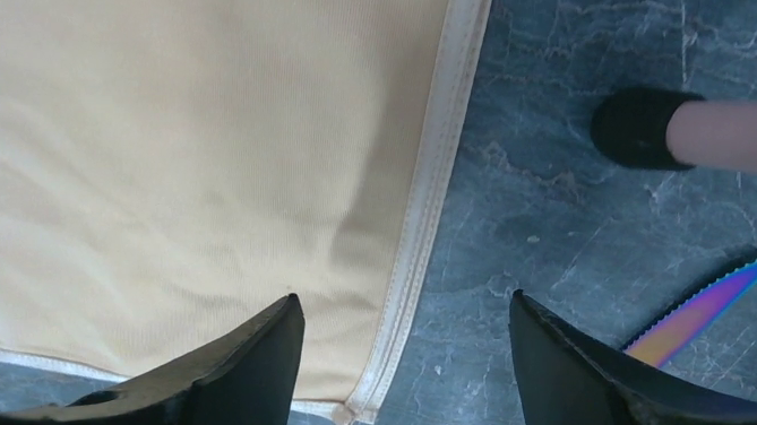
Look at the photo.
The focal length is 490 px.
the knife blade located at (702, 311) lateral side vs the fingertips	Right
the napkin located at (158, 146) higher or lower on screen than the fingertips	Higher
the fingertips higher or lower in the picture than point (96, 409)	Higher
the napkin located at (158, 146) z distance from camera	5.9 in
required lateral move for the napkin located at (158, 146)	Left
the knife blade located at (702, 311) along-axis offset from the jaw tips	0.3 in
